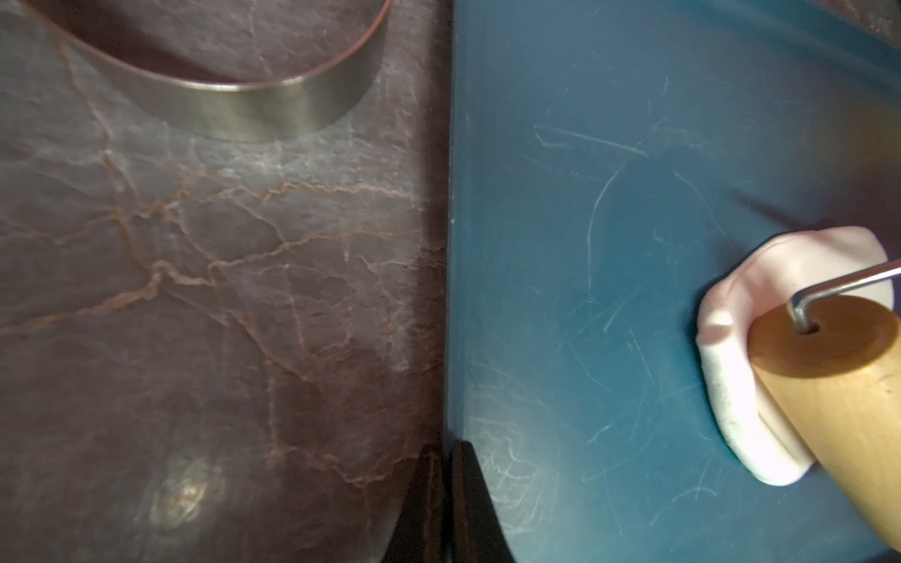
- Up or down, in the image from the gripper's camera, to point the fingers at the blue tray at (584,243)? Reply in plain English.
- In my own camera frame, to point at the blue tray at (584,243) I have to go up.
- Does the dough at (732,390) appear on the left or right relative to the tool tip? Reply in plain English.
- Aligning the TCP with the dough at (732,390) requires a shift to the right.
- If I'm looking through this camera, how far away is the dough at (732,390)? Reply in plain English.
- The z-distance from the camera to the dough at (732,390) is 120 mm.
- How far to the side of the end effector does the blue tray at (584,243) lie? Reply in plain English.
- The side-to-side move that centers the gripper on the blue tray at (584,243) is 49 mm to the right.
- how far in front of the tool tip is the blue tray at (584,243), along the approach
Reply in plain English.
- The forward offset of the blue tray at (584,243) from the gripper's fingertips along the gripper's axis is 44 mm.
